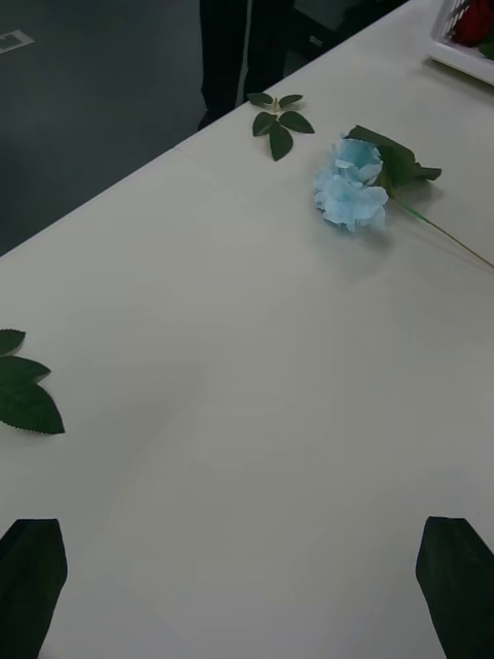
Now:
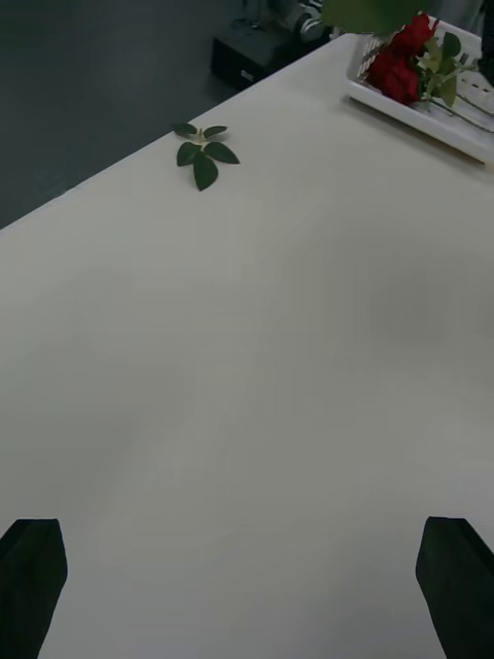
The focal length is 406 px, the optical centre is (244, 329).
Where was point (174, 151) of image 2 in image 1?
[250, 121]
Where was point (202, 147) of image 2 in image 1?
[277, 117]
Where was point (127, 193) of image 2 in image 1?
[205, 163]
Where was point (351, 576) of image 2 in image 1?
[417, 534]
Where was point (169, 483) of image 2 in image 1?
[246, 434]
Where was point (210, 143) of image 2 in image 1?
[285, 113]
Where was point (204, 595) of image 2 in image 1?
[277, 535]
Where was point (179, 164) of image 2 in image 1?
[255, 134]
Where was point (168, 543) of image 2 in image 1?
[244, 486]
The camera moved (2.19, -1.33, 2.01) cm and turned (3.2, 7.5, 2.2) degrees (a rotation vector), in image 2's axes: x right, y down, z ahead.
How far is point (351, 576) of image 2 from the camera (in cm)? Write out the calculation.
Match in image 1: (417, 534)
Lens distortion: small
Without the rotation = (417, 534) rotated by (-3.2, -7.5, -2.2) degrees = (369, 547)
Parallax in y = 547 - 576 = -29 px
Pixels from centre = 547 - 329 = 218 px
Depth = (focal length * move down - pixels from centre * move ahead) / parallax = (406 * (-1.33) - 218 * 2.01) / (-29) = (-539.98 - 438.18) / (-29) = -978.16 / (-29) = 33.7 cm
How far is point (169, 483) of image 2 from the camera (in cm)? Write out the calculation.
Match in image 1: (246, 434)
Lens distortion: small
Without the rotation = (246, 434) rotated by (-3.2, -7.5, -2.2) degrees = (197, 460)
Parallax in x = 197 - 169 = 28 px
Pixels from centre = 197 - 244 = -47 px
Depth = (focal length * move right - pixels from centre * move ahead) / parallax = (406 * 2.19 - (-47) * 2.01) / 28 = (889.14 - (-94.47)) / 28 = 983.61 / 28 = 35.1 cm
